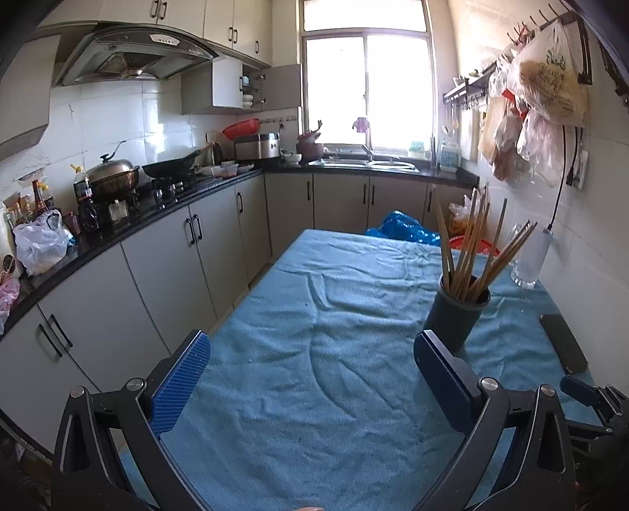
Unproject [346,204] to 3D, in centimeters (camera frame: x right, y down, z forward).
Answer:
(22.4, -38.1, 155.2)

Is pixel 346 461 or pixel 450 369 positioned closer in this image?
pixel 450 369

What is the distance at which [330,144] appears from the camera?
6.490 ft

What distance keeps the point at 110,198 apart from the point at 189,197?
385 mm

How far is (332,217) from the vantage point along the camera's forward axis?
5.338ft

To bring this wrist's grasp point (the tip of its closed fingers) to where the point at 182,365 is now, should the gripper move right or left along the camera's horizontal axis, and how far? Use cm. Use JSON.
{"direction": "left", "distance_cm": 5.2}

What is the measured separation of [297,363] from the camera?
310mm

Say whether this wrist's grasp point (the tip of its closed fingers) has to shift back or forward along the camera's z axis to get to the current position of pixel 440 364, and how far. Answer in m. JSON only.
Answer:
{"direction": "back", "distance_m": 0.049}

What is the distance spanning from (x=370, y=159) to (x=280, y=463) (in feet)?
6.242

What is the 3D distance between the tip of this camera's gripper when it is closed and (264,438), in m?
0.186

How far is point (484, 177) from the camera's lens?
109.0cm

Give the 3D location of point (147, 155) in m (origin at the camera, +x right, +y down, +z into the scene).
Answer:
(-1.034, -0.664, 1.142)

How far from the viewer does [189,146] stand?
148.9cm

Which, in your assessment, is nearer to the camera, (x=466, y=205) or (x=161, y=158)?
(x=466, y=205)

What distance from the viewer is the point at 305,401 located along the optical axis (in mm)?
258

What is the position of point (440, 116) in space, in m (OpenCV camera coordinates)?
(1.019, -1.156, 1.471)

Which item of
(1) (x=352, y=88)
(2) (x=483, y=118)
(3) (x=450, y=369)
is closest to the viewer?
(3) (x=450, y=369)

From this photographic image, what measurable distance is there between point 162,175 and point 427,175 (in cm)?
155.1

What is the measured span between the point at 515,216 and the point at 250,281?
1.638 m

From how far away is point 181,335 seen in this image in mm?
1017

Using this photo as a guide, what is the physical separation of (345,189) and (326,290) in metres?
1.186

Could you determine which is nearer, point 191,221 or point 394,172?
point 191,221

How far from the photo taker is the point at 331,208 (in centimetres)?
159.9

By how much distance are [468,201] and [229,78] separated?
5.760 ft

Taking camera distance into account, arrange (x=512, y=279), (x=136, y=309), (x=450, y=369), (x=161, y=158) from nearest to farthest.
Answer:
1. (x=450, y=369)
2. (x=512, y=279)
3. (x=136, y=309)
4. (x=161, y=158)

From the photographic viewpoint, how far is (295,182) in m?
1.584

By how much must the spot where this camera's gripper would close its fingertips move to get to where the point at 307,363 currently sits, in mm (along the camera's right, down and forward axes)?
(-7, 104, 179)
